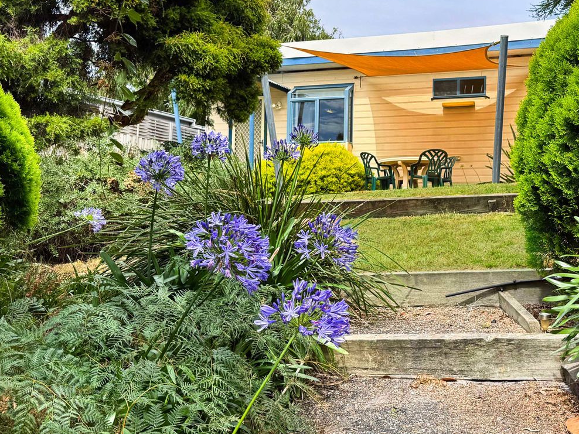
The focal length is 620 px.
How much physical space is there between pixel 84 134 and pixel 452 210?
4.52 m

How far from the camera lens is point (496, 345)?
305cm

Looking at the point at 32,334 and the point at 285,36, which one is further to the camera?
the point at 285,36

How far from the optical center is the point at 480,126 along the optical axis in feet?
42.2

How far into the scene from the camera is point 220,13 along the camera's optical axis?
909 centimetres

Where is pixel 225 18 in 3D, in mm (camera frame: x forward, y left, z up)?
(9162, 923, 2941)

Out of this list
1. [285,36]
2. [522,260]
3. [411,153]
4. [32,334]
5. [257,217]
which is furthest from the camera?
[285,36]

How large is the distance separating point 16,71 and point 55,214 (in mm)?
2024

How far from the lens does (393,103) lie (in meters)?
13.5

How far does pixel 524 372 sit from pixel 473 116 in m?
10.7

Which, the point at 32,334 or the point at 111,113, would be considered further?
the point at 111,113

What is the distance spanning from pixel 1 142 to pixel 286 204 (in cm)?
232

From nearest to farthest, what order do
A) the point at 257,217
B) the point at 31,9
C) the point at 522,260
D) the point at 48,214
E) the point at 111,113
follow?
the point at 257,217
the point at 522,260
the point at 48,214
the point at 31,9
the point at 111,113

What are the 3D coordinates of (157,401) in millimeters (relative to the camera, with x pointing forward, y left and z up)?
(2131, 410, -589)

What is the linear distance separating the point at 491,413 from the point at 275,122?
1274 centimetres

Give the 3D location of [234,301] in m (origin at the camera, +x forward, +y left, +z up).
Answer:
(2.63, 0.21, -0.34)

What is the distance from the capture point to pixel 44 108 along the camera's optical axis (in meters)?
8.25

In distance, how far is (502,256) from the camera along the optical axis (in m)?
4.79

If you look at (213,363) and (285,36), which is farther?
(285,36)

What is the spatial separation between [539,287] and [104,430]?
3022mm

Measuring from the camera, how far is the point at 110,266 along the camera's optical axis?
324cm

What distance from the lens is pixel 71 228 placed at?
11.1 feet

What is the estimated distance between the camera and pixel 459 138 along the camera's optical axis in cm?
1305
